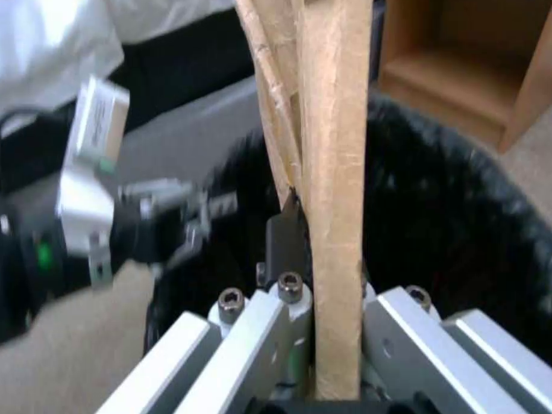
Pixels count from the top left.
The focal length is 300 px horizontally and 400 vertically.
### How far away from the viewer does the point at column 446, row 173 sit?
Roughly 193 millimeters

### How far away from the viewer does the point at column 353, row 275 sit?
Roughly 90 millimeters

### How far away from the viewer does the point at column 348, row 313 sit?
Roughly 90 millimeters

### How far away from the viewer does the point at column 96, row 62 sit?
Roughly 490 millimeters

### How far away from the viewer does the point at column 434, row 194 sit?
Roughly 205 millimeters

